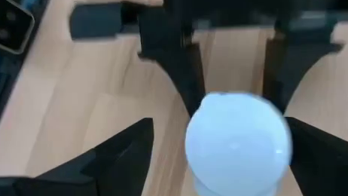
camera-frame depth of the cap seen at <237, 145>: 3.4 inches
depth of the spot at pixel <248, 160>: 3.3 inches
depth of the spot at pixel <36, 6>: 10.2 inches
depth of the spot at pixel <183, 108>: 8.1 inches
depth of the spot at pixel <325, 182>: 2.9 inches
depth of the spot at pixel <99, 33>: 5.3 inches
